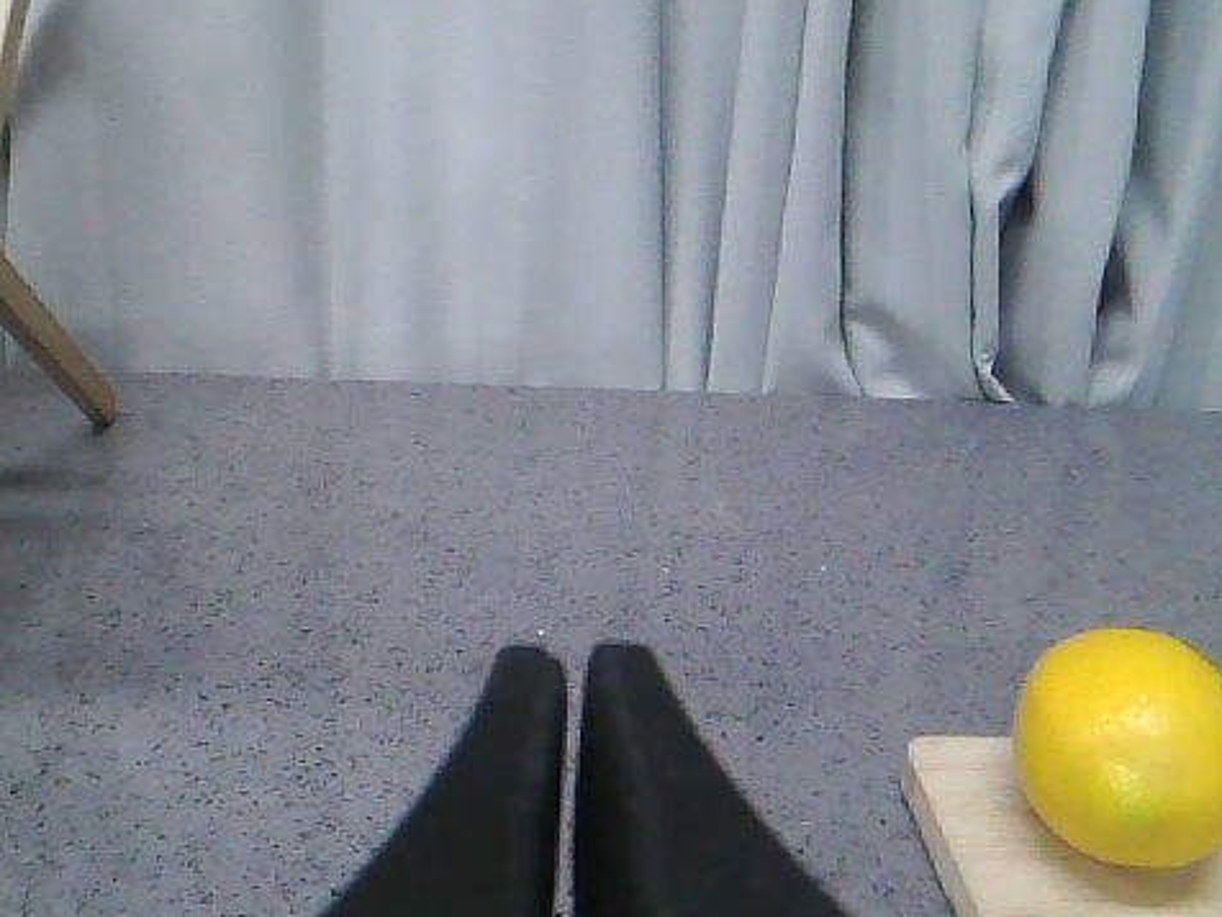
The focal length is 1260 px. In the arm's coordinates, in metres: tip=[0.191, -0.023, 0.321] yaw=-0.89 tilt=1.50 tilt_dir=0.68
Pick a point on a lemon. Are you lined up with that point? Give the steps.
Lemon: pixel (1133, 746)
Spot straight below the gripper: below the image
Offset right in the image ≈ 0.162 m
Offset up in the image ≈ 0.185 m
Image right, in the arm's axes = (cos(yaw), sin(yaw)) = (cos(-0.89), sin(-0.89)) = (0.629, -0.777)
Image up, in the arm's axes = (-sin(yaw), cos(yaw)) = (0.777, 0.629)
Move = offset right * image right + offset up * image up = 0.162 * (0.629, -0.777) + 0.185 * (0.777, 0.629) = (0.246, -0.010) m
Target = tip + move = (0.191, -0.023) + (0.246, -0.010) = (0.437, -0.033) m
Distance to move = sqrt(0.246^2 + (-0.010)^2) = 0.246 m
Lined up (within 0.02 m)? 0.246 >= 0.02, so no
